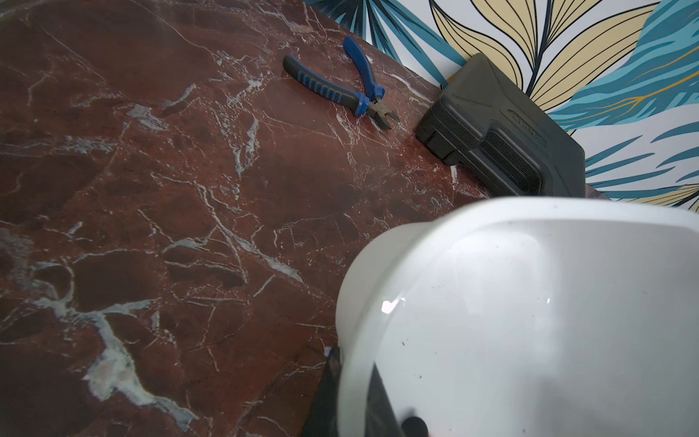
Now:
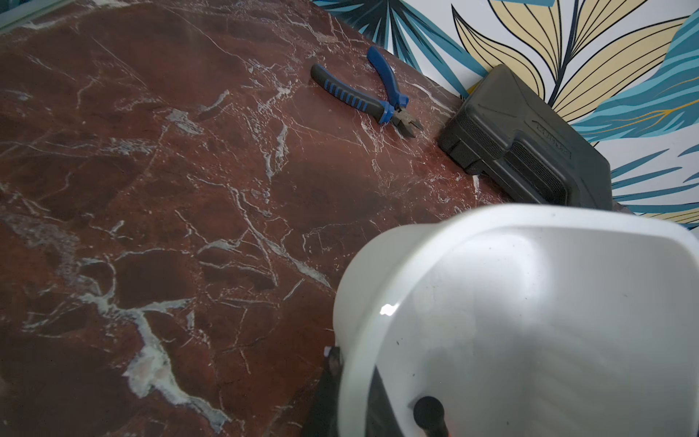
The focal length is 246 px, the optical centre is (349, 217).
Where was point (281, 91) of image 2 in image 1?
[251, 83]
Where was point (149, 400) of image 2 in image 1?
[111, 402]
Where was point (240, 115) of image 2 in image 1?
[207, 109]
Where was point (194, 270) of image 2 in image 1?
[159, 269]
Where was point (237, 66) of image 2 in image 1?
[204, 59]
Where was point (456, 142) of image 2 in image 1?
[432, 133]
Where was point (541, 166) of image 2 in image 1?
[516, 156]
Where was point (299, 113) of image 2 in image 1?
[270, 107]
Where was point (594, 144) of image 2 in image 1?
[571, 133]
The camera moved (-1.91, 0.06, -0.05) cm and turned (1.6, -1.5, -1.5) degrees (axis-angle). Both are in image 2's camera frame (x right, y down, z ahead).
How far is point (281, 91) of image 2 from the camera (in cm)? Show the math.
Same point in image 1: (251, 83)
Lens distortion: small, but non-square pixels can throw off triangulation
Estimated depth ≈ 27.3 cm
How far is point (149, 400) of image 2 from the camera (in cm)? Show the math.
Same point in image 1: (111, 402)
Lens distortion: small, but non-square pixels can throw off triangulation
Estimated depth ≈ 14.0 cm
